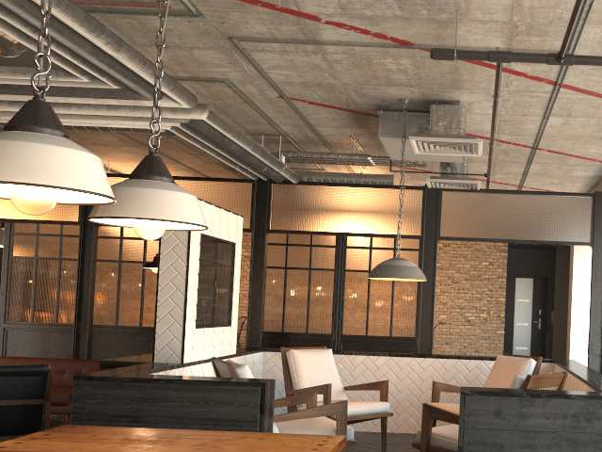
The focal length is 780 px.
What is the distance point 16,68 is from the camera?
18.9 feet

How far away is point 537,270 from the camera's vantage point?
51.6 feet

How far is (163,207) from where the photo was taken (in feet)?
8.45

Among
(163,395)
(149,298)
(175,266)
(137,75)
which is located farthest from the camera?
(149,298)

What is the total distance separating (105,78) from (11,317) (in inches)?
251

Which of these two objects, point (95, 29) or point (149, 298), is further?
point (149, 298)

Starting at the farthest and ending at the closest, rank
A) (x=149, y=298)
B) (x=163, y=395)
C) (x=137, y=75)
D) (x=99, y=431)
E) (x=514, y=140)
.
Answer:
(x=149, y=298) > (x=514, y=140) > (x=137, y=75) > (x=163, y=395) > (x=99, y=431)

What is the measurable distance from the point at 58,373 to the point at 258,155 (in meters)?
3.28

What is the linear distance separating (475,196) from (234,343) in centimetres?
327

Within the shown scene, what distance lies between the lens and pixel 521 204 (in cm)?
879

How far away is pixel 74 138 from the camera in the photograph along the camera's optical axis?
32.5 feet

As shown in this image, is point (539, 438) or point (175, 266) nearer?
point (539, 438)

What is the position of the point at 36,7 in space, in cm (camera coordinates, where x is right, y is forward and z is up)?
(-128, 443, 108)

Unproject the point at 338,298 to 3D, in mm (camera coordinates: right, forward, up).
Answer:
(492, 10180, -924)

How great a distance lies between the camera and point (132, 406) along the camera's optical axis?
16.7ft

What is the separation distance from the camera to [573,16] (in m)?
3.66

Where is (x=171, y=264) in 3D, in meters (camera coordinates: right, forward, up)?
(-0.95, 6.39, -0.30)

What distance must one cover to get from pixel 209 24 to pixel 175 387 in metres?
2.33

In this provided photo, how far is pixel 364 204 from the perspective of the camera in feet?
30.2

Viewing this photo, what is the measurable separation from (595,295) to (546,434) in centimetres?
441

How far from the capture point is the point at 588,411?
4482 mm

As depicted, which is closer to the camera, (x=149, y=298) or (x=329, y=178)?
(x=329, y=178)

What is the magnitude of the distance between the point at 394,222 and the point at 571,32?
5327 mm
